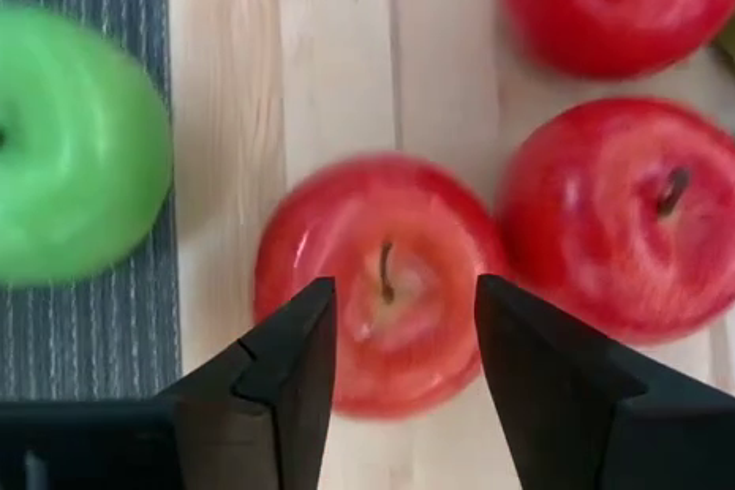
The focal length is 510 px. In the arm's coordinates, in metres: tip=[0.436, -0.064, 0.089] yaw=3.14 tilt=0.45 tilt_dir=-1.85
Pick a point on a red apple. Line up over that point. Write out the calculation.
Red apple: pixel (378, 285)
Spot straight below the gripper: (385, 291)
Error right in the image ~ -0.002 m
Error up in the image ~ 0.001 m
Image right, in the arm's axes = (cos(yaw), sin(yaw)) = (cos(3.14), sin(3.14)) = (-1.000, 0.002)
Image up, in the arm's axes = (-sin(yaw), cos(yaw)) = (-0.002, -1.000)
Move = error right * image right + error up * image up = -0.002 * (-1.000, 0.002) + 0.001 * (-0.002, -1.000) = (0.002, -0.001) m
Goal = tip + move = (0.436, -0.064) + (0.002, -0.001) = (0.438, -0.065) m
Distance to move = sqrt(0.002**2 + (-0.001)**2) = 0.002 m
Lined up already (within 0.02 m)? 0.002 < 0.02, so yes
